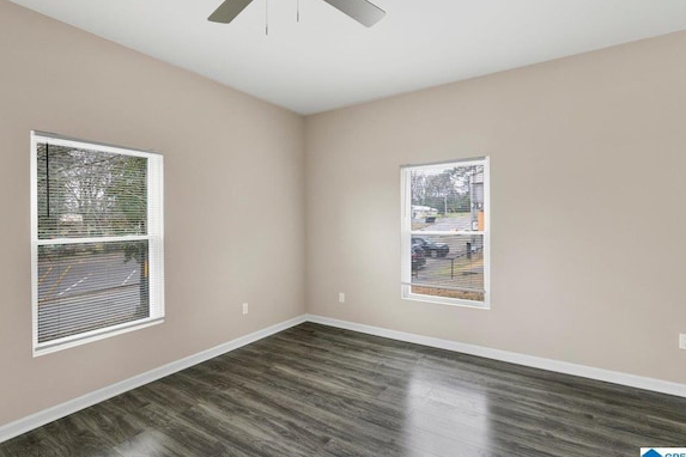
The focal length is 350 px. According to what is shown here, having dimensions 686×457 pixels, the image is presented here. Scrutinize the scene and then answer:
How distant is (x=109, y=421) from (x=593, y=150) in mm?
4378

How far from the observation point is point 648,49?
9.52 feet

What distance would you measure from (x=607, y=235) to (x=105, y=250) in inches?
166

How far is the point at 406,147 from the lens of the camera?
4109mm

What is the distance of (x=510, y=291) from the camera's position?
352 cm

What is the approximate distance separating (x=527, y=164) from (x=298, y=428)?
302 centimetres

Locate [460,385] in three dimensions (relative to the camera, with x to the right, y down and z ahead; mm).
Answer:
(988, 1328, 3030)

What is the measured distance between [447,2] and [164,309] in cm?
337

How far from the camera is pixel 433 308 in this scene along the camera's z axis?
3964 millimetres

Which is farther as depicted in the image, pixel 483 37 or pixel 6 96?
pixel 483 37

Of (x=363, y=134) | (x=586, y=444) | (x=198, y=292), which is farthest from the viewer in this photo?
(x=363, y=134)

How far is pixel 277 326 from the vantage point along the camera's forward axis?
177 inches

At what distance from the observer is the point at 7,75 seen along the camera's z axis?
2252mm

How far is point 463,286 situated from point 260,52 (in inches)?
121

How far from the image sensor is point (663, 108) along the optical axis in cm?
286

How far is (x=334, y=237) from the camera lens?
4697mm

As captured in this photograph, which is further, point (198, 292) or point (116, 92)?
point (198, 292)

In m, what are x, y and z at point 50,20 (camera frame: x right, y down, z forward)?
(-2.10, -1.50, 2.45)

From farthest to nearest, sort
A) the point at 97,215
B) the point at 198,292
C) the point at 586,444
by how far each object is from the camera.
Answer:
the point at 198,292
the point at 97,215
the point at 586,444

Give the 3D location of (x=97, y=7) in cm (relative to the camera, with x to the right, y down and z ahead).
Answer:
(-170, -153, 236)

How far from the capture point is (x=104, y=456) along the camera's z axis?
2.12 m

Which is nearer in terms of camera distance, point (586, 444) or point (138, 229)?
point (586, 444)

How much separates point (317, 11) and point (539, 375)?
3.53 metres
